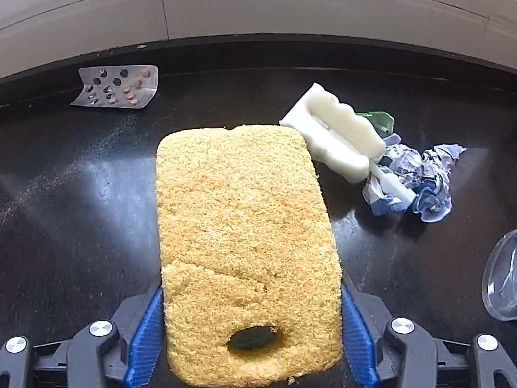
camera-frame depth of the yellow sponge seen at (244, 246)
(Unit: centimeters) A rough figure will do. 10
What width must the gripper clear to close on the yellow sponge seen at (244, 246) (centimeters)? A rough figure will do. 6
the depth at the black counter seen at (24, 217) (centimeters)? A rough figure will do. 23
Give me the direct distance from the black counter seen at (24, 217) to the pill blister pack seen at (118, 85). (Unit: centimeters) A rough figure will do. 19
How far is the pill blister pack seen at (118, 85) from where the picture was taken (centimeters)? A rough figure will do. 33
